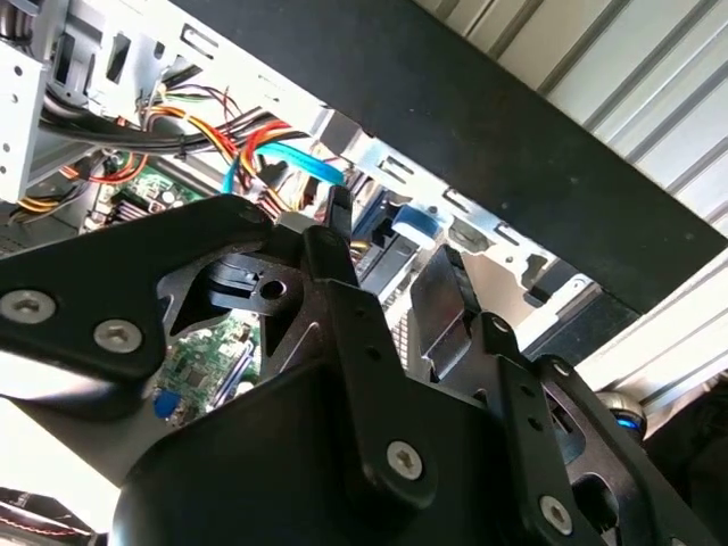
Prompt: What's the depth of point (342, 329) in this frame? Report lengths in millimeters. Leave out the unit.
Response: 82

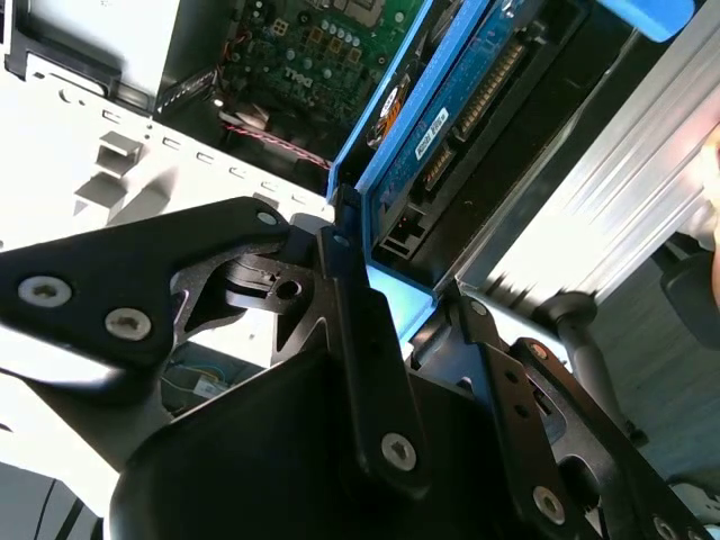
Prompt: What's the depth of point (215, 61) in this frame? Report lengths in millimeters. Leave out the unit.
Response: 386

